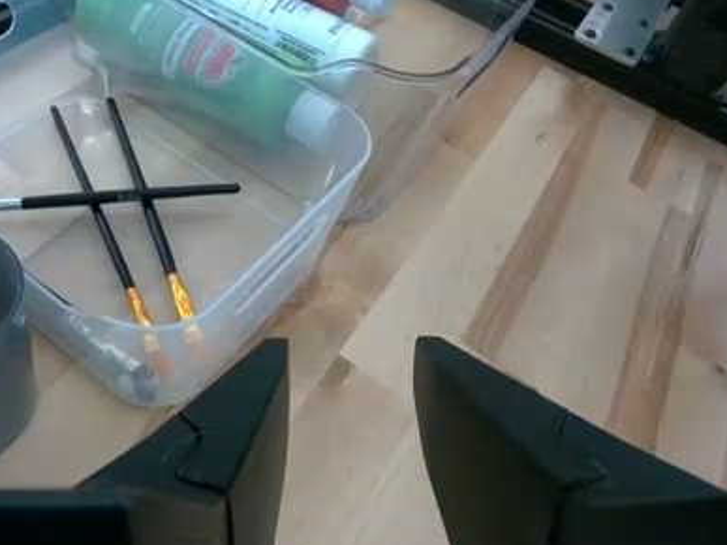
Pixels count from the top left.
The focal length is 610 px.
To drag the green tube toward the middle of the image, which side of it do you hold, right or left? Right.
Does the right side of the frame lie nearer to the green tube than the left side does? No.
